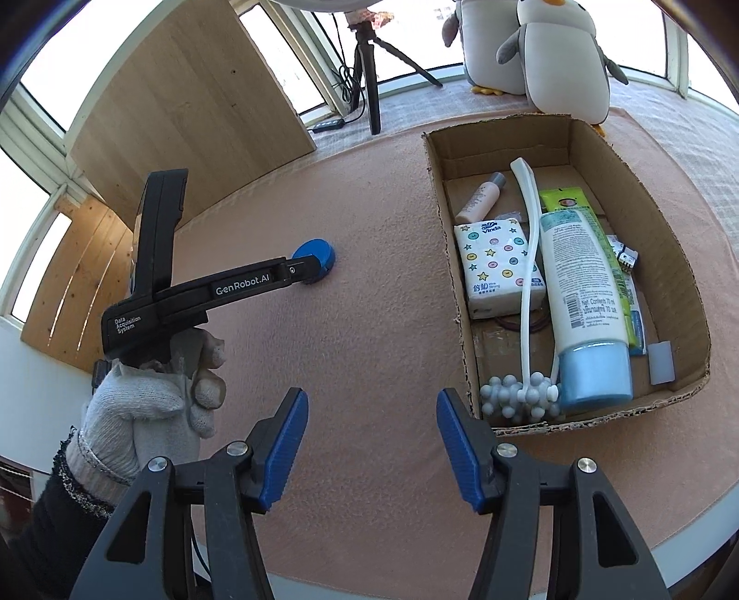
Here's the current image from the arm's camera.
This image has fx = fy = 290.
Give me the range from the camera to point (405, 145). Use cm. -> 31.7
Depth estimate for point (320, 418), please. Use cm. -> 21.3
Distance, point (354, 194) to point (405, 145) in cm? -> 10.2
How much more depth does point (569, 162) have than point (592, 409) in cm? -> 10.2
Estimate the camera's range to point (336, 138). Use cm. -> 39.8
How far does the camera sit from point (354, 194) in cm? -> 31.0
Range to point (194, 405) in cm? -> 14.6
